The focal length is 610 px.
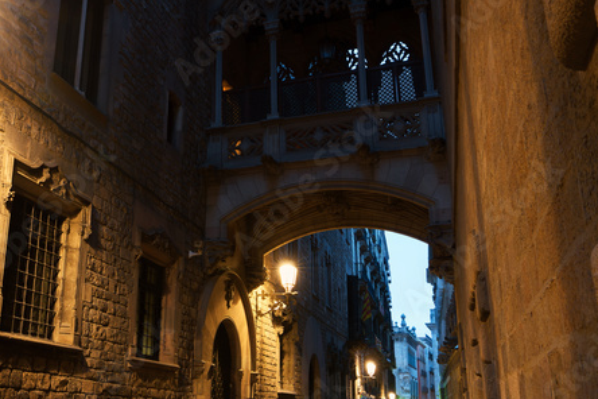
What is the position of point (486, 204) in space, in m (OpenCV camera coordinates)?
(1.05, 0.04, 3.94)

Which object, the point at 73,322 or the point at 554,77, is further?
the point at 73,322

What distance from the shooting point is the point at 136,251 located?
8348mm

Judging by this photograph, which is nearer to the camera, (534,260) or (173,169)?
(534,260)

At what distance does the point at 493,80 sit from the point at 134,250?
6.21 metres

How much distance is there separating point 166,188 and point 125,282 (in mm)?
2051

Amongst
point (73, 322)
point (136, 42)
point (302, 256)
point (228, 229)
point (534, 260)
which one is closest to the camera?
point (534, 260)

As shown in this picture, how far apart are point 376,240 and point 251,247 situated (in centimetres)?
1717

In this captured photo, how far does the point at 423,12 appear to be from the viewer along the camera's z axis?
38.4 feet

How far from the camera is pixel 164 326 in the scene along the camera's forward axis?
915 cm

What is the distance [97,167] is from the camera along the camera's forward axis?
7503 mm

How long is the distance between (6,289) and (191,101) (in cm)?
602

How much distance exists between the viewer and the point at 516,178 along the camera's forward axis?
261cm

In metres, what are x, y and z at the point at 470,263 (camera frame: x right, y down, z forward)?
(1.50, 0.60, 6.10)

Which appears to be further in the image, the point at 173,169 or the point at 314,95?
the point at 314,95

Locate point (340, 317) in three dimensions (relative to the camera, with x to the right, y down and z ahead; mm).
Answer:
(1181, 3885, 20740)

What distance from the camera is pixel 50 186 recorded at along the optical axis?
640cm

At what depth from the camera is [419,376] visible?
64.9 meters

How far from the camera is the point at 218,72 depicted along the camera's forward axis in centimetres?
1190

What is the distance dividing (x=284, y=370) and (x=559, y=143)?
13729 mm

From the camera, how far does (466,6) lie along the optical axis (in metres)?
4.09

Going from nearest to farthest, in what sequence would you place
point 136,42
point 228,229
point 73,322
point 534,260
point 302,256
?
1. point 534,260
2. point 73,322
3. point 136,42
4. point 228,229
5. point 302,256

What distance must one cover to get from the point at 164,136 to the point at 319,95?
3.28 m
